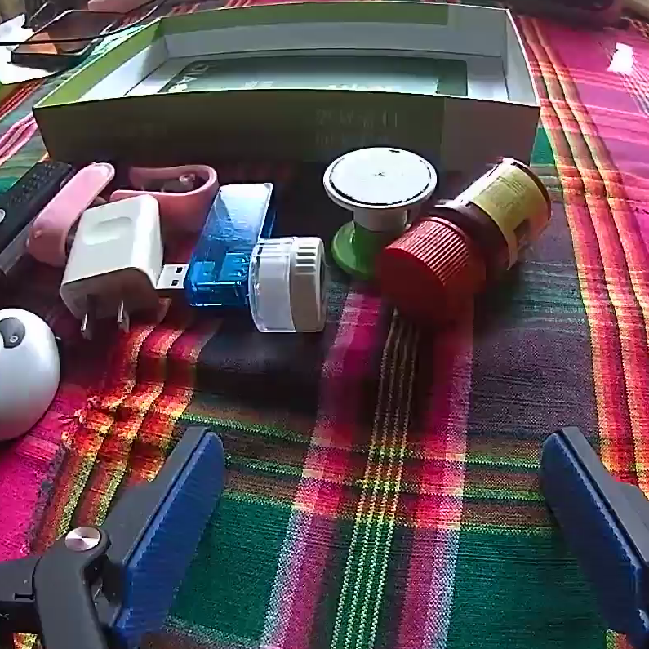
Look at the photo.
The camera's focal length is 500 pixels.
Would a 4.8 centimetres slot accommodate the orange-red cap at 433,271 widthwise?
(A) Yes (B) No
(A)

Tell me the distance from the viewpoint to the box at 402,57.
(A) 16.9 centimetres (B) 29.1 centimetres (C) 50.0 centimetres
(B)

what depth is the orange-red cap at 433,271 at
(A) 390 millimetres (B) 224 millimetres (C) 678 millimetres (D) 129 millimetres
(D)

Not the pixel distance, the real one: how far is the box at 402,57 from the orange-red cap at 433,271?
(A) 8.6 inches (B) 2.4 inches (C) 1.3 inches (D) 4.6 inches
(A)

